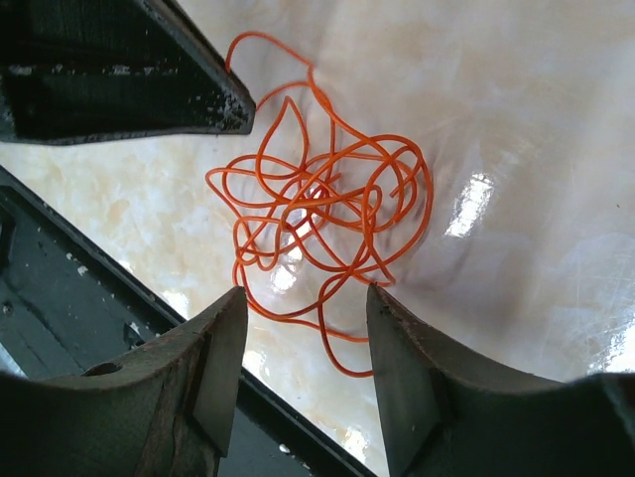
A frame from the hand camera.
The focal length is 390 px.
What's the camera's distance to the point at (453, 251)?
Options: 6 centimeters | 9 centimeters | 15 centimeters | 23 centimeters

15 centimeters

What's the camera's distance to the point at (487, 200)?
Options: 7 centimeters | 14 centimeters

14 centimeters

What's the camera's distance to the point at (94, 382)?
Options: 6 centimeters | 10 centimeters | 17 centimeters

6 centimeters

